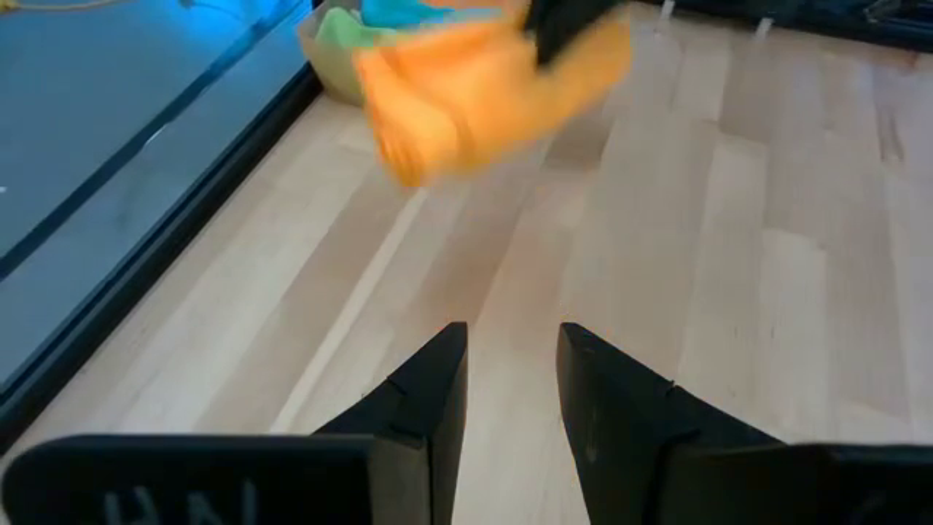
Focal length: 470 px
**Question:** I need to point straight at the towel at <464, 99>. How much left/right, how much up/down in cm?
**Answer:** Left by 1.4 centimeters, up by 5.4 centimeters.

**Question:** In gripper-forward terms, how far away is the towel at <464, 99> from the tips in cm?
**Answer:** 15.8 centimeters.

